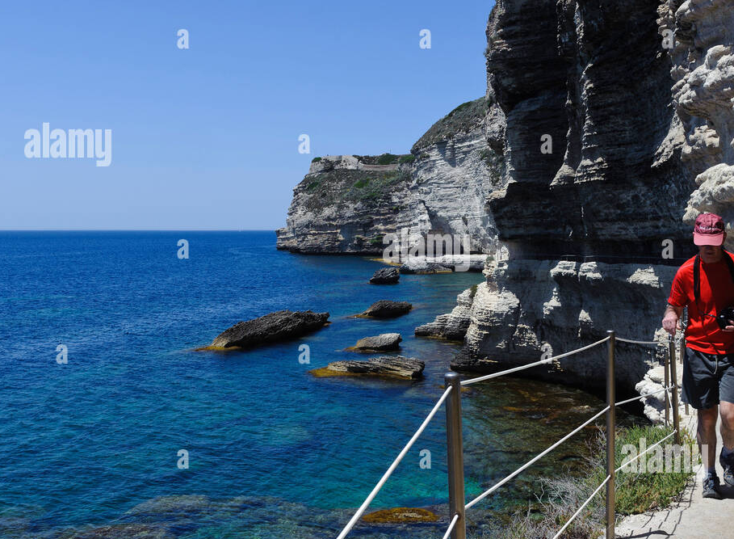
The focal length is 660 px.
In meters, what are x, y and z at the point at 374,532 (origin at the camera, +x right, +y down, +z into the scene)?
(0.15, 5.07, 12.69)

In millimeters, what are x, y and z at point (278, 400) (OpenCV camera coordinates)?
(-3218, 4804, 24611)

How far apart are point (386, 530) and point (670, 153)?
11.8 metres

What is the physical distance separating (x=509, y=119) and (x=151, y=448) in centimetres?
1731

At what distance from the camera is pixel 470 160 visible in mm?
71941

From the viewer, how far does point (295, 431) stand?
820 inches

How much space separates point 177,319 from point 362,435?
2949cm

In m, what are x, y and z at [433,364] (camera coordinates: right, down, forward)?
(2.91, 4.13, 28.75)

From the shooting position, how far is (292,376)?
1114 inches

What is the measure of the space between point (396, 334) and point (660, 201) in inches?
631

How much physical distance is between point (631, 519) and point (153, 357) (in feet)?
102

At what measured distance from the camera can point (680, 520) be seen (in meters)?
5.59

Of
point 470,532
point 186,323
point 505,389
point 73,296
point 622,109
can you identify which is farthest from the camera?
point 73,296

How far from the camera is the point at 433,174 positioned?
250ft

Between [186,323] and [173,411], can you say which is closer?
[173,411]

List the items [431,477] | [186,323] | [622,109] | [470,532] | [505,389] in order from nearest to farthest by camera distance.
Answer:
[470,532] → [431,477] → [622,109] → [505,389] → [186,323]

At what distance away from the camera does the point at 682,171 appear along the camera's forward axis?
1670 cm

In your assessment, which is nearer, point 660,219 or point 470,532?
point 470,532

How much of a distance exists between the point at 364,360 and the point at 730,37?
21.0 metres

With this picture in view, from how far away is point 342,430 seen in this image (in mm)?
20535

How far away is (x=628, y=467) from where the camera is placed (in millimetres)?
7062

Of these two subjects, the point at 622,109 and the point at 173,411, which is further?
the point at 173,411

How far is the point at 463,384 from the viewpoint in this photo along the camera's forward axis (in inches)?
139
